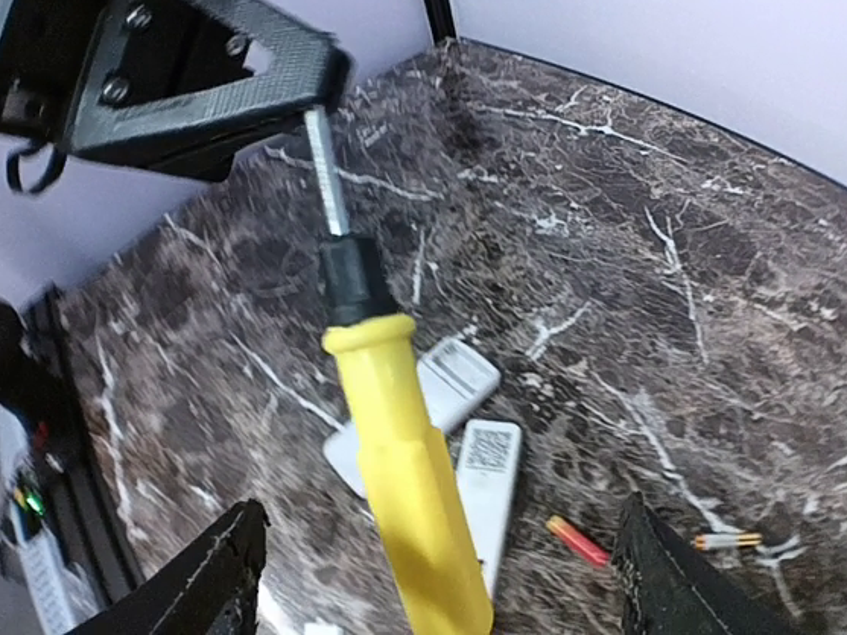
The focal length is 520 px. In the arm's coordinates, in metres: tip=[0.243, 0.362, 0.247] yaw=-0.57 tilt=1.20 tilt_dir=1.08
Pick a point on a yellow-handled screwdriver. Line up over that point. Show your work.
Yellow-handled screwdriver: pixel (408, 483)
Where the gripper would land: (445, 541)
Offset right in the image ≈ -0.006 m
Offset up in the image ≈ 0.010 m
Image right, in the arm's axes = (cos(yaw), sin(yaw)) = (cos(-0.57), sin(-0.57)) = (0.842, -0.540)
Image up, in the arm's axes = (-sin(yaw), cos(yaw)) = (0.540, 0.842)
Move = offset right × image right + offset up × image up = -0.006 × (0.842, -0.540) + 0.010 × (0.540, 0.842) = (0.000, 0.012) m
Goal = tip + move = (0.243, 0.362) + (0.000, 0.012) = (0.243, 0.374) m
Length of the move = √(0.000² + 0.012²) = 0.012 m
Lined up before the move (within 0.02 m)? 0.012 < 0.02, so yes
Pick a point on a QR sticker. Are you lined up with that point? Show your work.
QR sticker: pixel (491, 448)
Where the gripper would land: (445, 541)
Offset right in the image ≈ -0.012 m, after correcting for the viewing angle (in raw pixels, the point is right of the landing spot)
Offset up in the image ≈ 0.109 m
Image right, in the arm's axes = (cos(yaw), sin(yaw)) = (cos(-0.57), sin(-0.57)) = (0.842, -0.540)
Image up, in the arm's axes = (-sin(yaw), cos(yaw)) = (0.540, 0.842)
Move = offset right × image right + offset up × image up = -0.012 × (0.842, -0.540) + 0.109 × (0.540, 0.842) = (0.049, 0.098) m
Goal = tip + move = (0.243, 0.362) + (0.049, 0.098) = (0.292, 0.460) m
Length of the move = √(0.049² + 0.098²) = 0.110 m
Lined up (within 0.02 m)? 0.110 ≥ 0.02, so no
